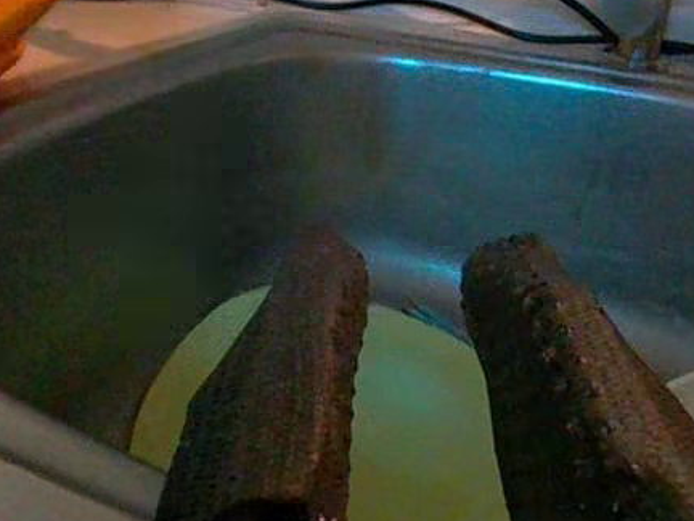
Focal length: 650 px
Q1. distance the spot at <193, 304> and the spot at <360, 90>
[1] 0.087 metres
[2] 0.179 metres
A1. [2]

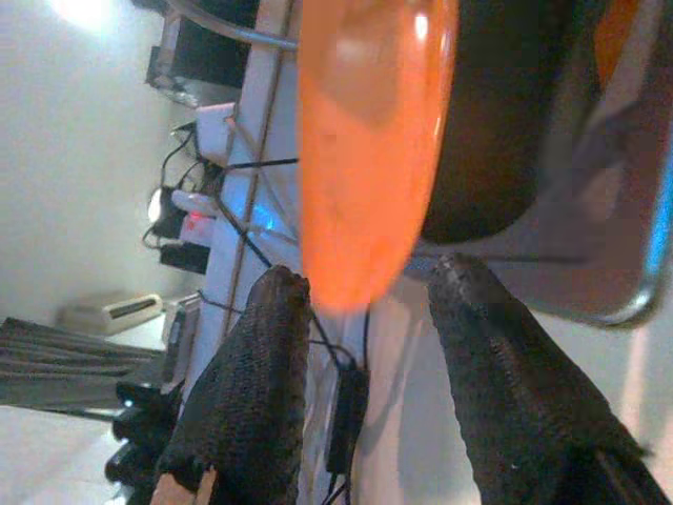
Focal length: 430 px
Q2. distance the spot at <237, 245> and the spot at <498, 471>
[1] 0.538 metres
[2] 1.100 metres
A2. [1]

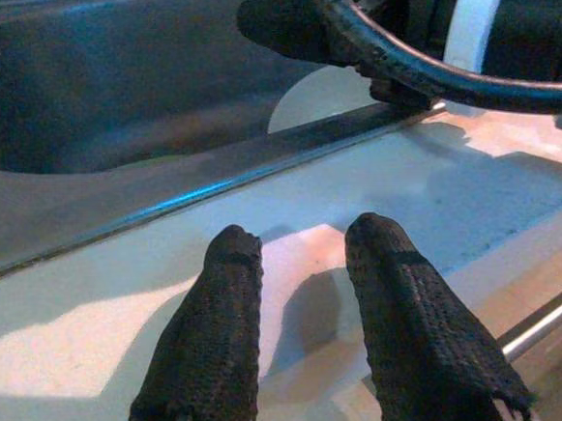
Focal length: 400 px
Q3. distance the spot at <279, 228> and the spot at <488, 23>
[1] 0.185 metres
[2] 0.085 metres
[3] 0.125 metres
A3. [2]

